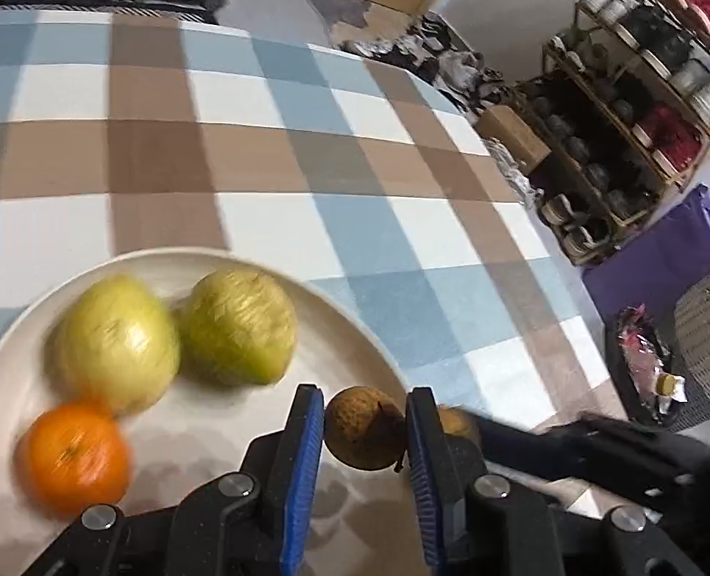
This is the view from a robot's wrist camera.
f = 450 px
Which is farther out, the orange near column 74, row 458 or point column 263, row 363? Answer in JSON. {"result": "point column 263, row 363"}
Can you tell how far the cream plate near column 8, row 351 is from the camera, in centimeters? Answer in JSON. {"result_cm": 15.2}
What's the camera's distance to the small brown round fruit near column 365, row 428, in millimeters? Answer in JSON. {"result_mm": 124}
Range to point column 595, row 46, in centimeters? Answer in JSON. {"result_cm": 141.4}
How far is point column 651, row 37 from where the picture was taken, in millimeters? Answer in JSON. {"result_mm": 1144}
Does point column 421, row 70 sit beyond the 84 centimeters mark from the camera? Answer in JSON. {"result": true}
